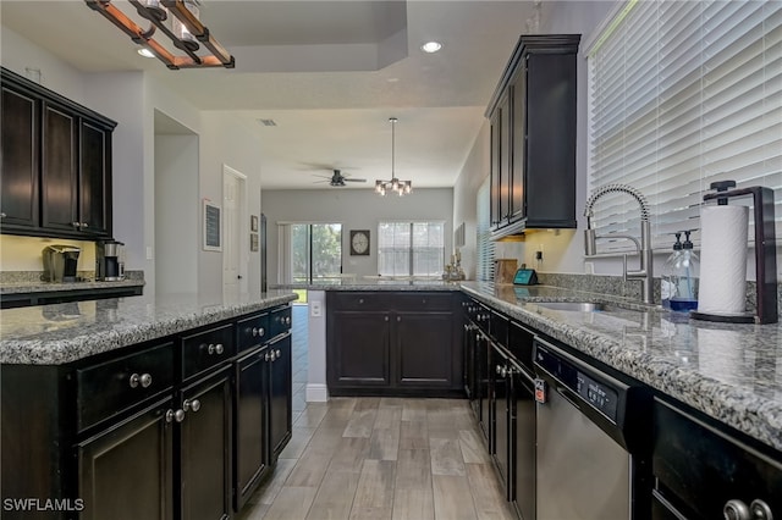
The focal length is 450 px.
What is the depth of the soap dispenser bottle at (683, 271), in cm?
149.4
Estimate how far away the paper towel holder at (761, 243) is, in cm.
110.4
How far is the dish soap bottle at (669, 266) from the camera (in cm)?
156.6
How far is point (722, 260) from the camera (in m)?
1.159
